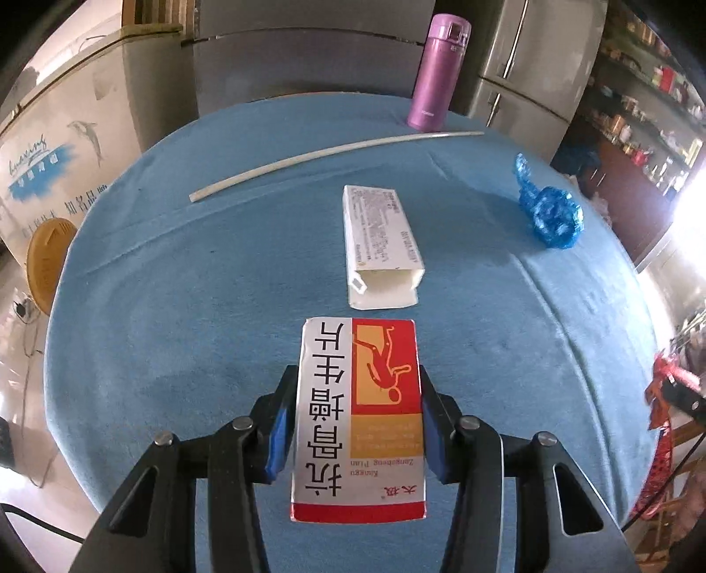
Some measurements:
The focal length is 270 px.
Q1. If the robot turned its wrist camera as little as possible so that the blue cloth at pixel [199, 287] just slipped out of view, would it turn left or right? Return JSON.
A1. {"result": "right"}

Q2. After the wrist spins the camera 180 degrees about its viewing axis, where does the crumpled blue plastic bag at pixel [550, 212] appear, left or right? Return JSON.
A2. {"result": "left"}

